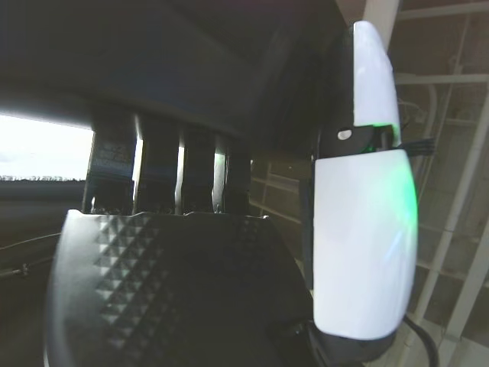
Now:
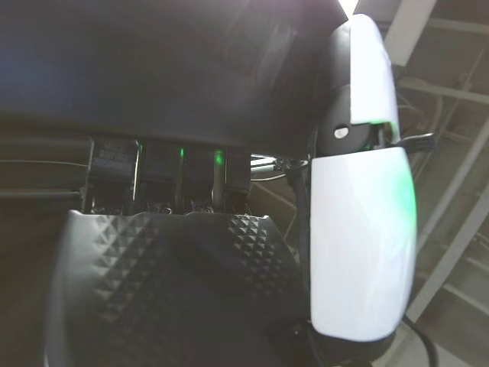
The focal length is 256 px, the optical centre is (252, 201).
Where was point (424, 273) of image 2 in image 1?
[460, 273]
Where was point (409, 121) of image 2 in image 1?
[406, 116]
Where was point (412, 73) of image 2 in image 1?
[399, 69]
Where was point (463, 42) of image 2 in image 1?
[442, 26]
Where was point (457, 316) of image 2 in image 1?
out of view
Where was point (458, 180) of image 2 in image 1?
[472, 168]
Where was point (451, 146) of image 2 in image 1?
[457, 132]
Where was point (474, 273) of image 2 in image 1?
out of view
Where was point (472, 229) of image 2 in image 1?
out of view
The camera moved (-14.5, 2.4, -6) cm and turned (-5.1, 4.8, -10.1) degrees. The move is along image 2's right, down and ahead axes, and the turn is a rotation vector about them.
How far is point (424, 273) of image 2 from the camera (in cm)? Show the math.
Match in image 1: (460, 273)
Lens distortion: too large to triangulate
Depth: about 208.2 cm
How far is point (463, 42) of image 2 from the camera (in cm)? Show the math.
Match in image 1: (442, 26)
Lens distortion: too large to triangulate
Depth: about 187.7 cm
